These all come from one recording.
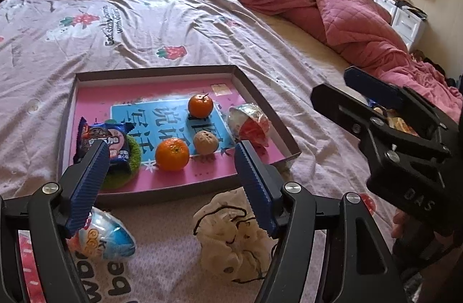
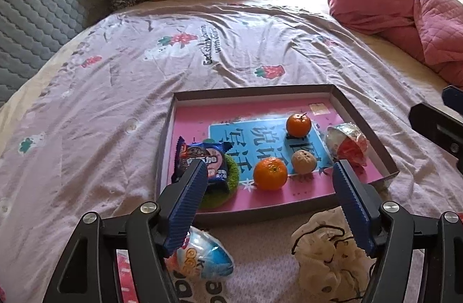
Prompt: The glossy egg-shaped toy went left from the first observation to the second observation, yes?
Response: No

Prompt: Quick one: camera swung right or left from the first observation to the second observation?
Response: Left

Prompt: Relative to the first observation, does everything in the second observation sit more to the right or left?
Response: Right

